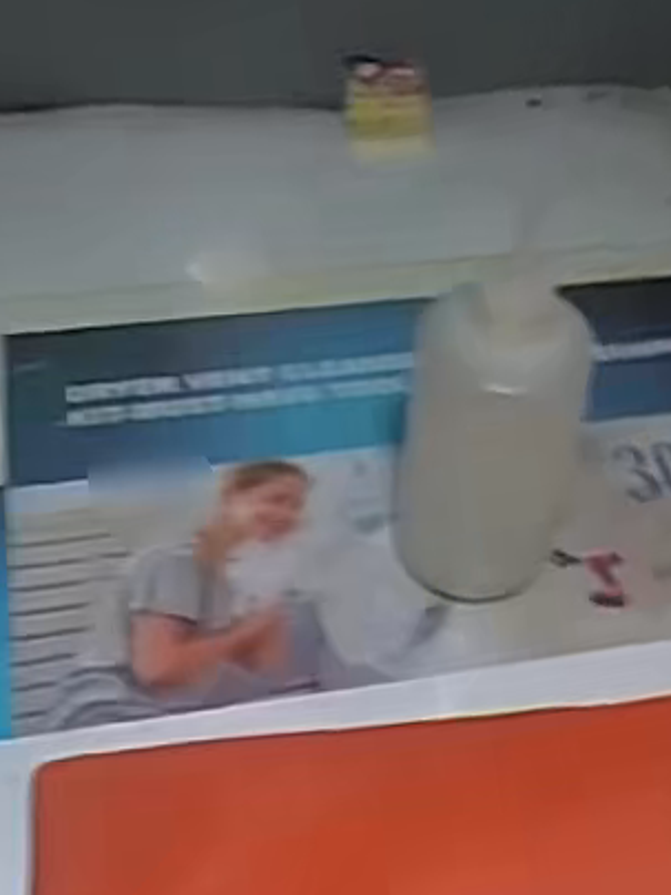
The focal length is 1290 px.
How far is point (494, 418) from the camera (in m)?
0.532
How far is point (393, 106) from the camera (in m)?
0.836
